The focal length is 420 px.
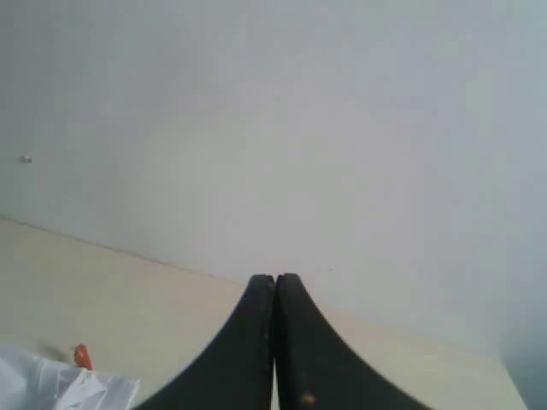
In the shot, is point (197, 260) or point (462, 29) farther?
point (197, 260)

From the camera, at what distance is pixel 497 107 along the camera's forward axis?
1.768ft

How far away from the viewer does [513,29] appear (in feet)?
1.631

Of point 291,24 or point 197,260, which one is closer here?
point 291,24

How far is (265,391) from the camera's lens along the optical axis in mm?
66

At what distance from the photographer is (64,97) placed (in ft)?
2.046

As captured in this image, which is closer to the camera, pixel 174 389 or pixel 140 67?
pixel 174 389

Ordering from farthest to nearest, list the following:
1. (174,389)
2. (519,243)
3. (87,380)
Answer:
(519,243) > (87,380) > (174,389)

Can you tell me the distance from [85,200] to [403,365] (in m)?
0.574

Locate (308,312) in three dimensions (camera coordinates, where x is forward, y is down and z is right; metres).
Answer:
(0.093, 0.027, 0.008)

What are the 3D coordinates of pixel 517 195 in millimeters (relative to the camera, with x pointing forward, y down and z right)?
(588, 9, 339)

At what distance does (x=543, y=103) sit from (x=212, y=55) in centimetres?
42.4

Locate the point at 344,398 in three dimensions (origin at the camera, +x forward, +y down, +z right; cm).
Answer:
(6.3, 3.1, 1.1)

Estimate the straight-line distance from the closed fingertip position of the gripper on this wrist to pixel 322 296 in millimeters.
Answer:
624

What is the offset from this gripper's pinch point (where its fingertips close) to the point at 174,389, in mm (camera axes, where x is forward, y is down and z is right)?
(-55, -3, -16)

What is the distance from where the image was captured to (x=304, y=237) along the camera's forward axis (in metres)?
0.671

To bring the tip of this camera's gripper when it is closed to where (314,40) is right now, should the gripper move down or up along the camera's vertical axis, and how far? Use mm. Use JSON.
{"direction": "up", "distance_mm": 220}

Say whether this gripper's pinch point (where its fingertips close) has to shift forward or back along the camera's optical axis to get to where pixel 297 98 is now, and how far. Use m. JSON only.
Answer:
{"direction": "forward", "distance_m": 0.450}

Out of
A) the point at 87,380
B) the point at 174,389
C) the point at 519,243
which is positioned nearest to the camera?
the point at 174,389

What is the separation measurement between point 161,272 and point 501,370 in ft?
1.934

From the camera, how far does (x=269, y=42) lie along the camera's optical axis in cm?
54.1

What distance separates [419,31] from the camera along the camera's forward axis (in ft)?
1.678

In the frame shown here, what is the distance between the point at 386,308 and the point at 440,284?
0.097 m

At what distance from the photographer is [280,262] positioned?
2.298ft

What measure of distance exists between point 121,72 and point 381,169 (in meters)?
0.390

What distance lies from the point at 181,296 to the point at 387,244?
335 mm

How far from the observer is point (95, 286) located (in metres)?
0.645
